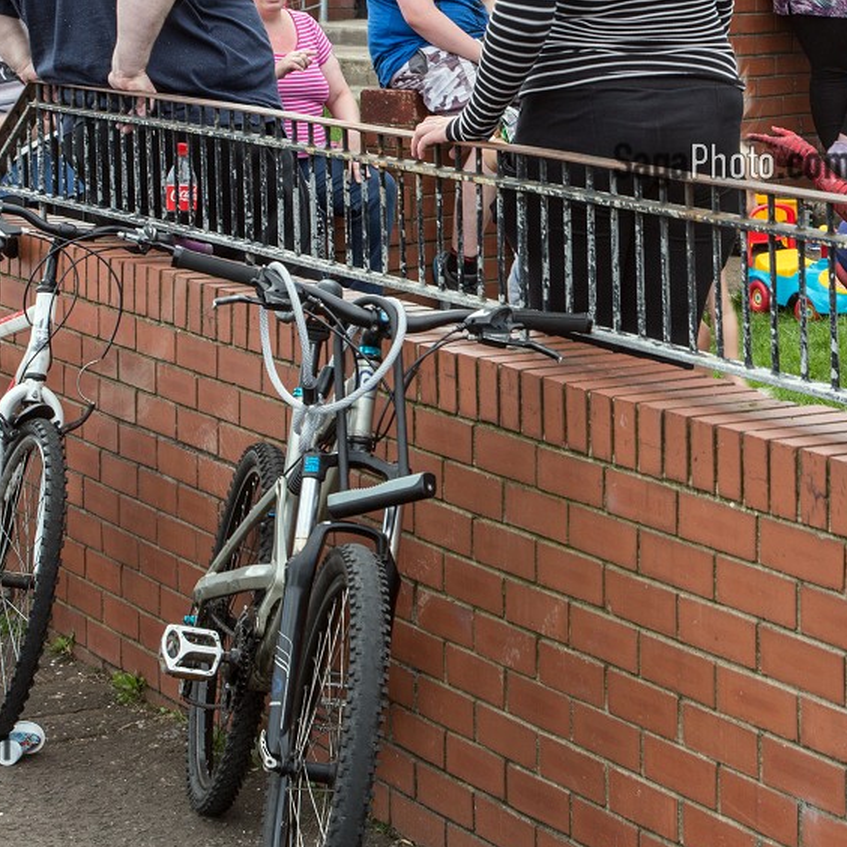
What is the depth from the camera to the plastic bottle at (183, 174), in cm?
610.2
